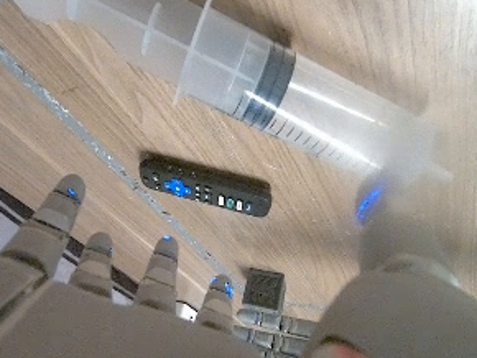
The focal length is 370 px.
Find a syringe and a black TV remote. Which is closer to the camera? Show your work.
Syringe: at (178, 40), depth ≈ 20.2 cm
Black TV remote: at (214, 188), depth ≈ 35.7 cm
Comparison: 20.2 < 35.7
Closer: syringe
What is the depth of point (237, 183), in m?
0.356
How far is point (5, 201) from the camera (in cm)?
56.2
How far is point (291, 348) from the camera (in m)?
0.399
